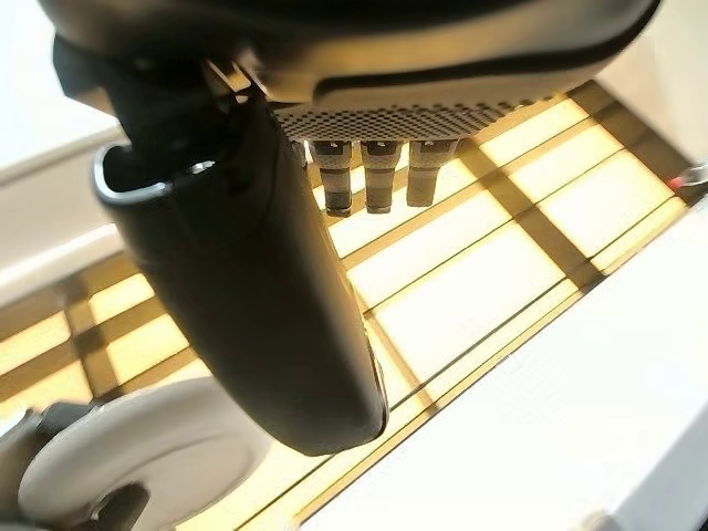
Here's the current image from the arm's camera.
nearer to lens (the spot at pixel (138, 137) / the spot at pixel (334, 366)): the spot at pixel (138, 137)
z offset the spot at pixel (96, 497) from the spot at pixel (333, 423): 149 millimetres
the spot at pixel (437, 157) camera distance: 123 millimetres
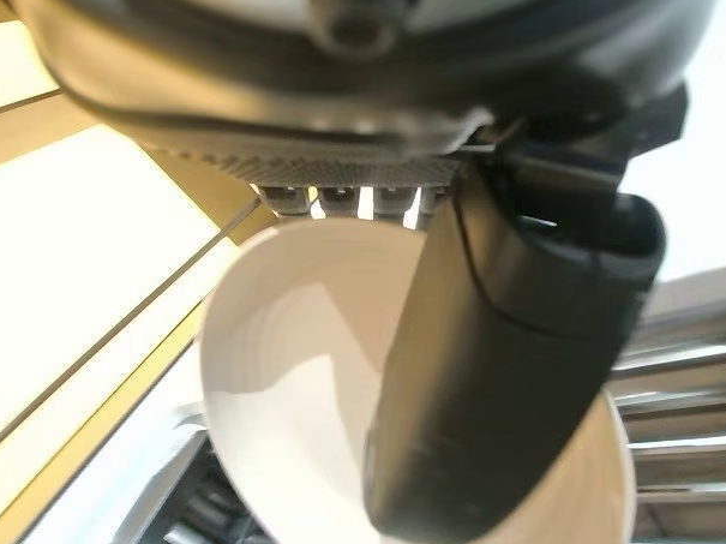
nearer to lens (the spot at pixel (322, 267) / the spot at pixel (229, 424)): the spot at pixel (322, 267)
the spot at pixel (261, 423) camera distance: 176 millimetres
